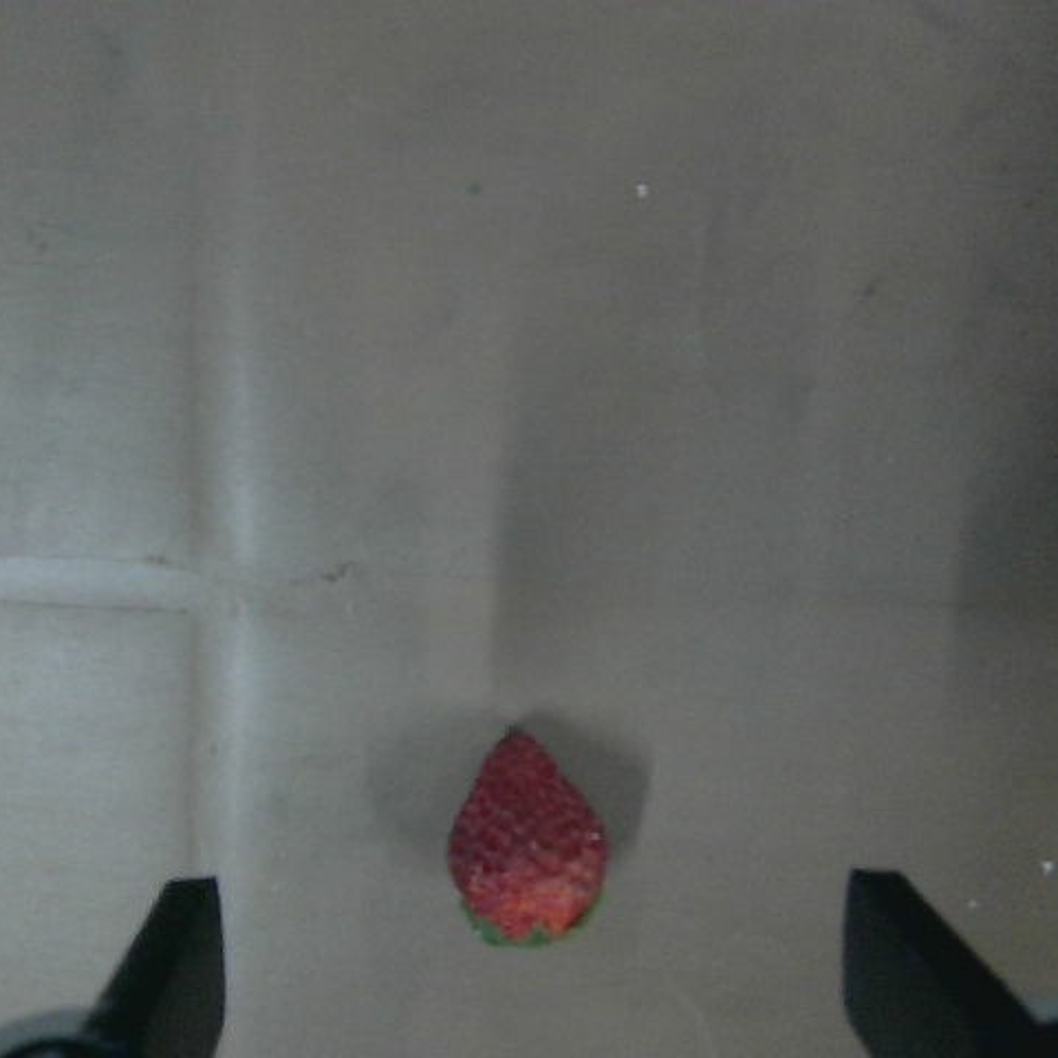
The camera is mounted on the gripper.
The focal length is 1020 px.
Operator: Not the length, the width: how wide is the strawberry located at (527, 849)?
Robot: Looks like 29 millimeters.
